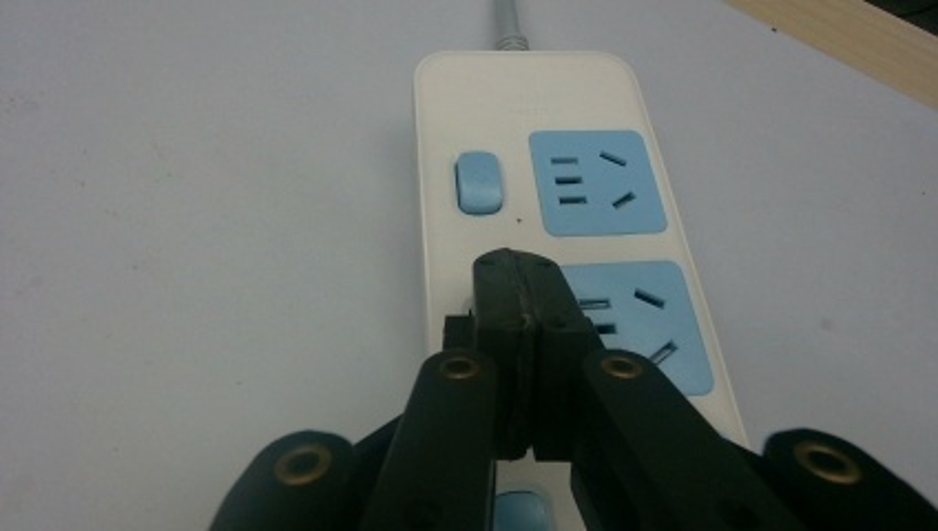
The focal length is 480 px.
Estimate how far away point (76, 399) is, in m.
0.12
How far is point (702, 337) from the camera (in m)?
0.12
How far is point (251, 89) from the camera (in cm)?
17.2
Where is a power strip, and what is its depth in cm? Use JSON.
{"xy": [545, 184], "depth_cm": 12.9}
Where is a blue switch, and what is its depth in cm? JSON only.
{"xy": [481, 195], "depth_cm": 12.4}
